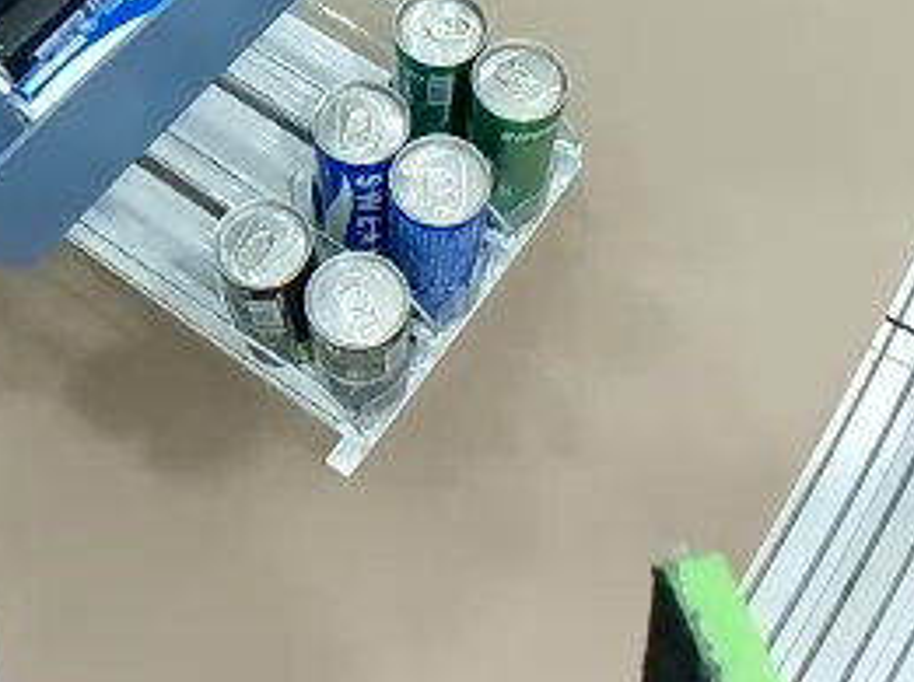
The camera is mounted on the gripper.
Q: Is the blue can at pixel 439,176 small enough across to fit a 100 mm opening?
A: Yes.
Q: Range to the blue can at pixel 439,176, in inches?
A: It's about 24.8 in away.
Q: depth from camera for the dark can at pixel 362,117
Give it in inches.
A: That's 25.5 in.
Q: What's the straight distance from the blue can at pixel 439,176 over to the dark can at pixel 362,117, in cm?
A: 5.2 cm or so.
